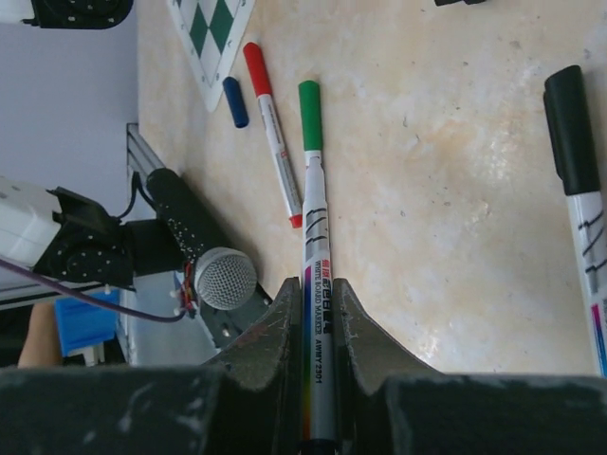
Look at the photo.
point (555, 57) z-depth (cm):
14
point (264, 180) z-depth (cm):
33
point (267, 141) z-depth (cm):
32
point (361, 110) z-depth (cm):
23
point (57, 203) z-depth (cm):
40
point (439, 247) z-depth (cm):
19
